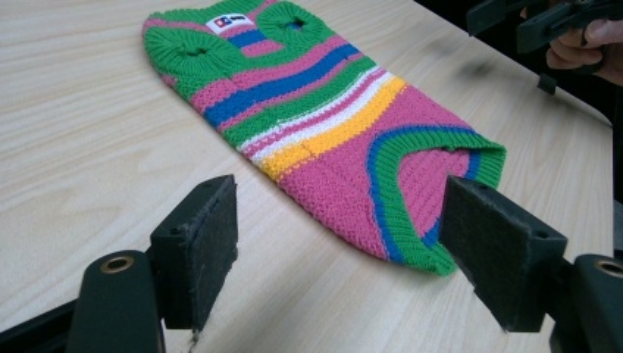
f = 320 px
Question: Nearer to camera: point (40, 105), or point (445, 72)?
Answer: Point (40, 105) is nearer the lens.

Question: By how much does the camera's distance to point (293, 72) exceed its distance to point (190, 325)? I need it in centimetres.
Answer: Something like 17.0cm.

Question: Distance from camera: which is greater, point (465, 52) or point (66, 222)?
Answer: Point (465, 52) sits farther back.

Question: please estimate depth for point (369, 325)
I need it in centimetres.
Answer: Around 14.6cm.

